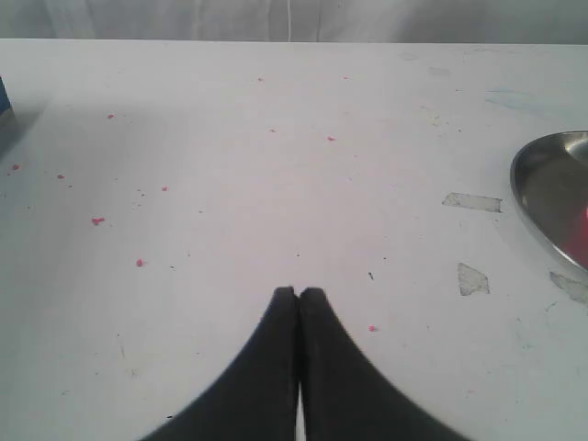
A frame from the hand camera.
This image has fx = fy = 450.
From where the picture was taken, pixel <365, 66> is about 0.647 metres away.
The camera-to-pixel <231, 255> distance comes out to 0.338 metres.
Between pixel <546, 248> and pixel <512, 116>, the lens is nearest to pixel <546, 248>.
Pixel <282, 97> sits 0.553 metres from the camera.
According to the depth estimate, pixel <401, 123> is 0.514 metres from the camera.
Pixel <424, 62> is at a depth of 0.669 metres.
